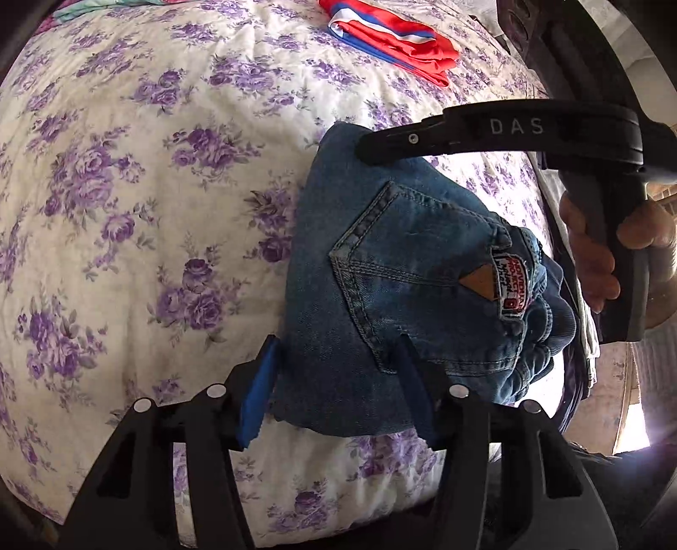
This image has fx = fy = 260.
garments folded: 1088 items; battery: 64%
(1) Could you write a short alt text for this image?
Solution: A black gripper reaches toward folded denim on a purple-flowered cover.
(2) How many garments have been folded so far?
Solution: 1088 items
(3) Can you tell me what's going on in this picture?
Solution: A hand-held black gripper is positioned over a folded piece of blue denim clothing lying on a floral-covered surface, with a red, white and blue cloth farther back.
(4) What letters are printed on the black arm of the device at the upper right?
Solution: DAS
(5) Is the flowered bedspread at (148, 190) or the surface at (180, 476) the nearer one?
Solution: the surface at (180, 476)
(6) I want to know how far the folded blue denim pants at (405, 296) is from the camera.
Solution: 126 mm
